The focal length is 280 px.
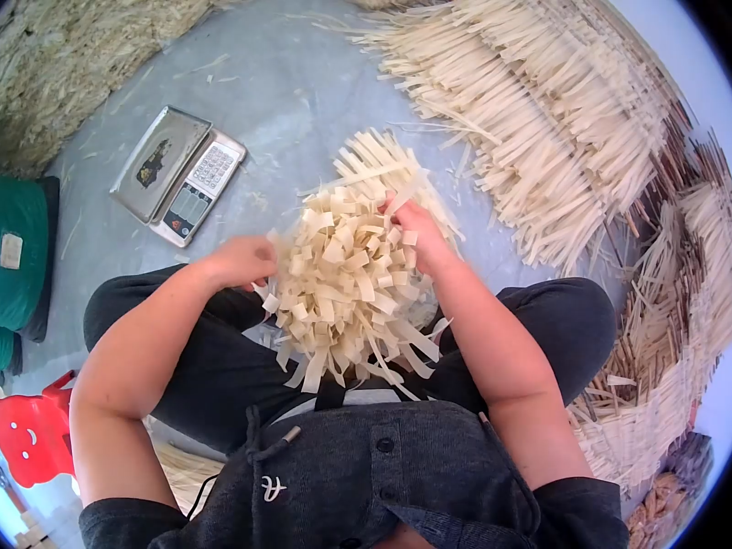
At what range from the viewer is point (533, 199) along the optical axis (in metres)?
0.752

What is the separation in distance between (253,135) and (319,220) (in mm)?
589

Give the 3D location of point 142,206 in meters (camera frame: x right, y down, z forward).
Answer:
(-0.606, -0.185, 0.572)

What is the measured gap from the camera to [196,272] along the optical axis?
10.07 inches

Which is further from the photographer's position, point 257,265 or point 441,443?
point 257,265

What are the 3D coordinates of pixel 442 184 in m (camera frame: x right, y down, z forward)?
(0.226, -0.260, 0.771)

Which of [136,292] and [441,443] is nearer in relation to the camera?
[441,443]

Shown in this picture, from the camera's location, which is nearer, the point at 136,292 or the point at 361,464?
the point at 361,464

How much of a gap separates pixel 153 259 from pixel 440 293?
81.2 centimetres

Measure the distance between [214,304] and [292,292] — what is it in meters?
0.143

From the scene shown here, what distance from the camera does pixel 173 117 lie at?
586 millimetres

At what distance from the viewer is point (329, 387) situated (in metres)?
0.340

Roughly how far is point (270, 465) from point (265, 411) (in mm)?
159

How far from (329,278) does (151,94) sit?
3.597 feet

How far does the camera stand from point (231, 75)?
722mm

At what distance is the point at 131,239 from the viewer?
26.23 inches

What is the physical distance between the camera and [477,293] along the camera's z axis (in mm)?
317

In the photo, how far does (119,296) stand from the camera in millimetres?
238

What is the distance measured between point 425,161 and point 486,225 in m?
0.259

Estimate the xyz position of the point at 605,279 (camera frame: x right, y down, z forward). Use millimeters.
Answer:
(975, 25, 824)

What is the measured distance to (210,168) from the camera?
640 mm
